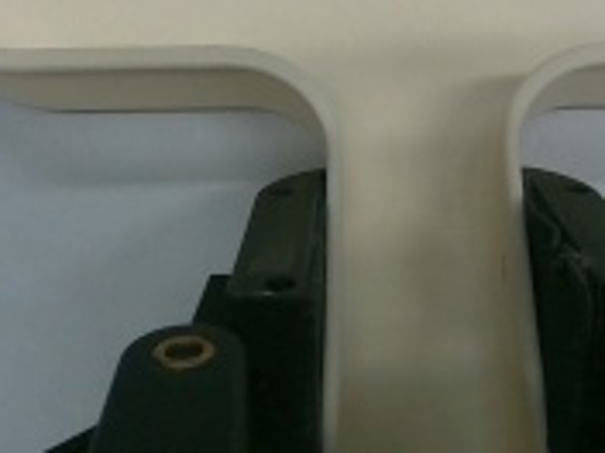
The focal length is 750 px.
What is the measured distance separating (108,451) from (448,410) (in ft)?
0.16

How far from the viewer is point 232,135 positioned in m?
0.11

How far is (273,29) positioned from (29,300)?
0.06 meters

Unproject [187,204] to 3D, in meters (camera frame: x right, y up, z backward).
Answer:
(-0.016, 0.003, -0.103)

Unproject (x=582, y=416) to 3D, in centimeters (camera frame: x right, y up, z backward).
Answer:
(2.8, -1.9, -7.3)

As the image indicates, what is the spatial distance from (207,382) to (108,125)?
55 mm

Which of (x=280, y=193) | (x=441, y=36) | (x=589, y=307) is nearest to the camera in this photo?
(x=589, y=307)

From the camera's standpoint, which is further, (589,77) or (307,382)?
(589,77)

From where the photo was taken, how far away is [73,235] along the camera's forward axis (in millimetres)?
103

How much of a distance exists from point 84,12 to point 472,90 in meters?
0.06

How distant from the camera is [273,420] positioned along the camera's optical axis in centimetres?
7.7

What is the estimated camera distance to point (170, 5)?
0.405ft

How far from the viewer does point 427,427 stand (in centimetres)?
9.6

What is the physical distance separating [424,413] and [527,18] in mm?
65

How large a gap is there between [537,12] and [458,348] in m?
0.06

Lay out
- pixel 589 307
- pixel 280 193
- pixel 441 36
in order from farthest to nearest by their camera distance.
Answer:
pixel 441 36
pixel 280 193
pixel 589 307

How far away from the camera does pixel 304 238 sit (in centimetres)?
8.3

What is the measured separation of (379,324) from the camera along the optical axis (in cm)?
10.1

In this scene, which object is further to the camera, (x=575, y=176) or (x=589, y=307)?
(x=575, y=176)

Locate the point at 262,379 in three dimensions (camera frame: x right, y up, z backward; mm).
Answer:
(-4, -15, -75)

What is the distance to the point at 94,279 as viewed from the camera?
0.332 feet

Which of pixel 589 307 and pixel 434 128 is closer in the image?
pixel 589 307

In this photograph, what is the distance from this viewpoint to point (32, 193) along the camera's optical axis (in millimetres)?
105
